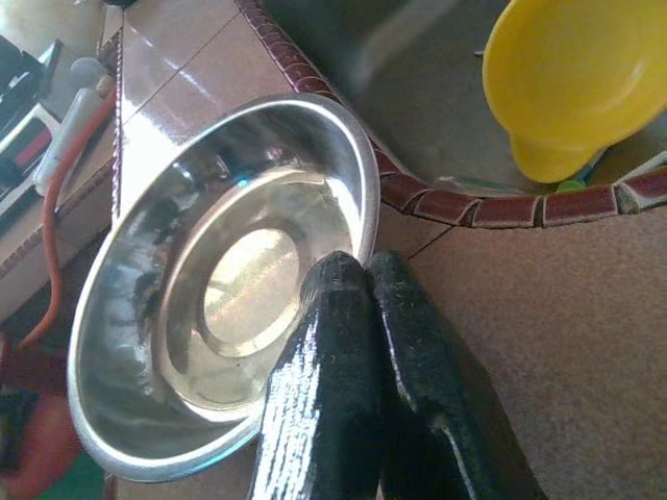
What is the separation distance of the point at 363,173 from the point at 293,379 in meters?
0.084

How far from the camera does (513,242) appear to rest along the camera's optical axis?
0.116 meters

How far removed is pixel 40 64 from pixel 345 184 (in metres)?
0.899

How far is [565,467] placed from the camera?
3.43 inches

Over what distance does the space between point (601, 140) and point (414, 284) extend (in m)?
0.217

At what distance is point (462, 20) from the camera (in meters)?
0.411

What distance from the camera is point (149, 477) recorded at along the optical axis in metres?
0.119

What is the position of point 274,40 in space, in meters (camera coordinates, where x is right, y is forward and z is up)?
(-0.041, 0.278, 0.135)

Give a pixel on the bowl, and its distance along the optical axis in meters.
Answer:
(239, 281), 0.192 meters

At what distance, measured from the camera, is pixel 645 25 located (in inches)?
8.44

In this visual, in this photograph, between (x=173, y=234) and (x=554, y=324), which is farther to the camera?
(x=173, y=234)

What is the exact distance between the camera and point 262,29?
291 millimetres

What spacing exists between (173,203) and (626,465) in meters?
0.199

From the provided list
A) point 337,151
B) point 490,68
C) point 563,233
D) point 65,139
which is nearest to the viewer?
point 563,233

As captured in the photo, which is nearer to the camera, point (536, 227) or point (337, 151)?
point (536, 227)

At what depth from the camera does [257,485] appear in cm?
5.3

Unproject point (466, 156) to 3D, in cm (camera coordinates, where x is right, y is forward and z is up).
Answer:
(10.7, 34.2, 7.1)

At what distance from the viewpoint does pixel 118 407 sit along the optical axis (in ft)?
0.532
